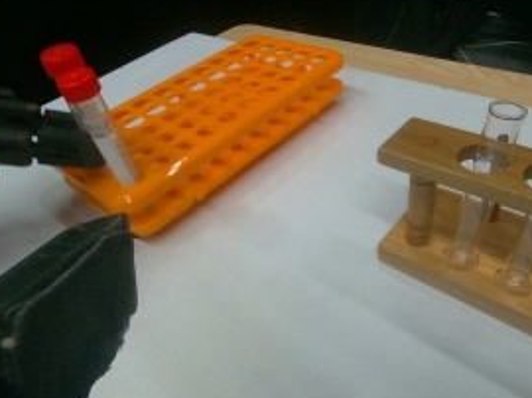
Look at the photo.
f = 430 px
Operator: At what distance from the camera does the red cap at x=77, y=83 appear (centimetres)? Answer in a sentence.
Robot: The distance between the lens and the red cap at x=77, y=83 is 22.8 centimetres.
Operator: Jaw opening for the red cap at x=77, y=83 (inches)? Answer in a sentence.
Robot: The width of the red cap at x=77, y=83 is 0.8 inches.
